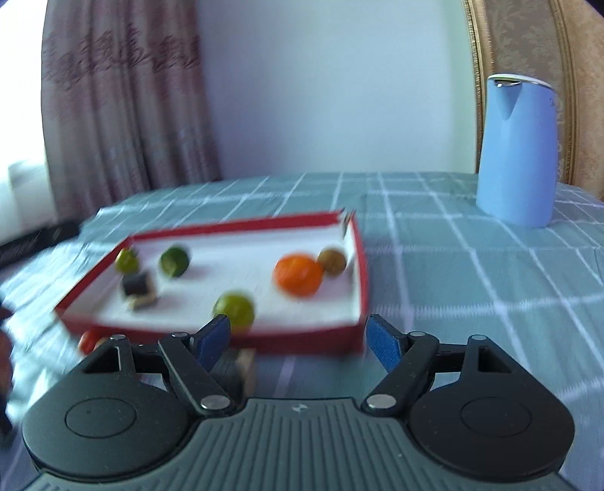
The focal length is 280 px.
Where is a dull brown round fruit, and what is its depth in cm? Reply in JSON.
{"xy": [332, 260], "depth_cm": 26.9}
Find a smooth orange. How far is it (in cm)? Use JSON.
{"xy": [296, 273], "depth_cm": 24.4}
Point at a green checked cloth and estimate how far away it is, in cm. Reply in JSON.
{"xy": [452, 273], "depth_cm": 26.1}
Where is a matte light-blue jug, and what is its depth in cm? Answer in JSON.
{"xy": [519, 156], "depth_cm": 30.3}
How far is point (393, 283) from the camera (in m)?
0.26
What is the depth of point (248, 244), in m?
0.36
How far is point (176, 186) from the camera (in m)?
1.22
